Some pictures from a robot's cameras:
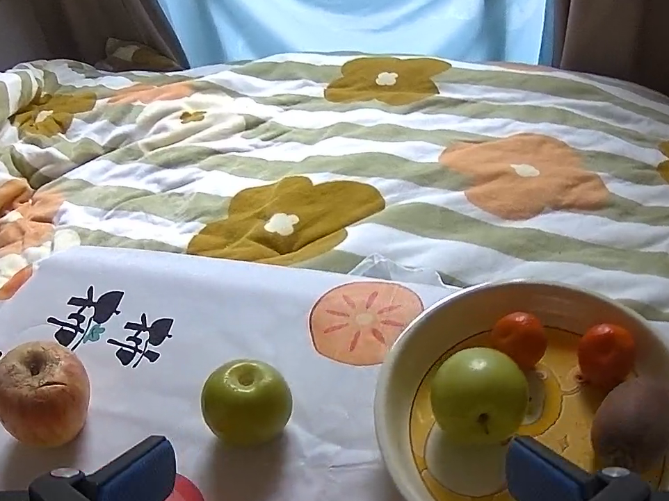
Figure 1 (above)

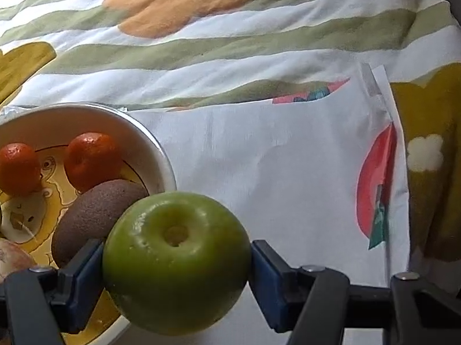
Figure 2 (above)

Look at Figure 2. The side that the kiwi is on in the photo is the left.
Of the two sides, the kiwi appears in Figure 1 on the right.
